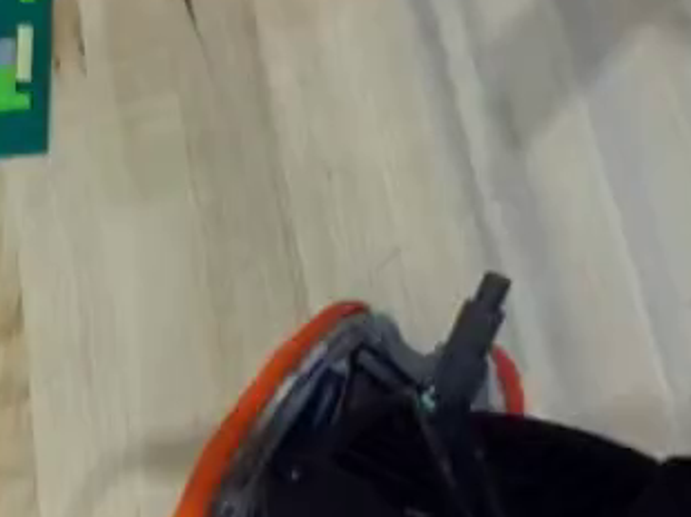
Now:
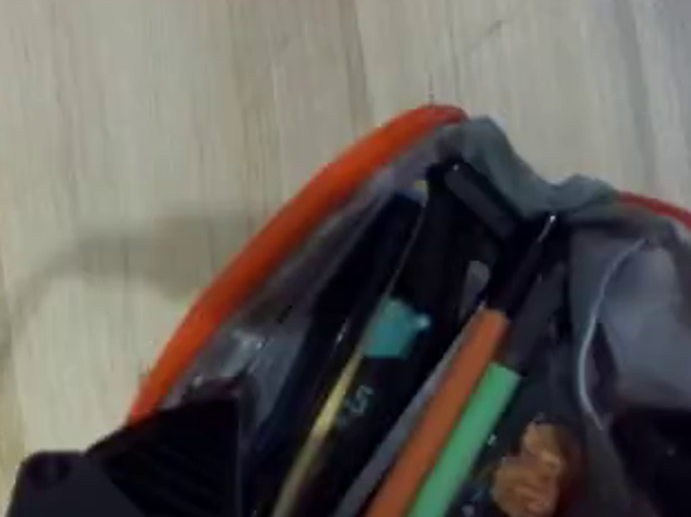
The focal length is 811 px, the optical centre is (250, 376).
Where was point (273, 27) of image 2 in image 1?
[237, 256]
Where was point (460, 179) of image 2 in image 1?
[368, 360]
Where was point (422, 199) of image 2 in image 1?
[345, 372]
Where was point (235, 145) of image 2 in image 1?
[210, 339]
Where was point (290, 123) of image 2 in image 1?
[251, 322]
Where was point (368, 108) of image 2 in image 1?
[308, 310]
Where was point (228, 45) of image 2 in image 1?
[205, 269]
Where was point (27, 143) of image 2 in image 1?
[56, 341]
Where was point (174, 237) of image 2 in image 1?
[165, 407]
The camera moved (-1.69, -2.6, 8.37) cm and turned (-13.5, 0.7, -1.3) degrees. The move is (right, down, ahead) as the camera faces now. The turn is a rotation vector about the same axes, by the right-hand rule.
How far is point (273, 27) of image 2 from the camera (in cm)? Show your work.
Match in image 1: (237, 256)
Lens distortion: small
Without the rotation = (237, 256) rotated by (13.5, -0.7, 1.3) degrees = (231, 49)
Shift in x = 231 - 273 = -42 px
Pixels from centre = 231 - 250 = -19 px
Depth = (focal length * move right - pixels from centre * move ahead) / shift = (811 * (-1.69) - (-19) * 8.37) / (-42) = (-1370.59 - (-159.03)) / (-42) = -1211.56 / (-42) = 28.8 cm
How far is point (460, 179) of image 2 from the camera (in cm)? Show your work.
Match in image 1: (368, 360)
Lens distortion: small
Without the rotation = (368, 360) rotated by (13.5, -0.7, 1.3) degrees = (364, 167)
Shift in x = 364 - 460 = -96 px
Pixels from centre = 364 - 250 = 114 px
Depth = (focal length * move right - pixels from centre * move ahead) / shift = (811 * (-1.69) - 114 * 8.37) / (-96) = (-1370.59 - 954.18) / (-96) = -2324.77 / (-96) = 24.2 cm
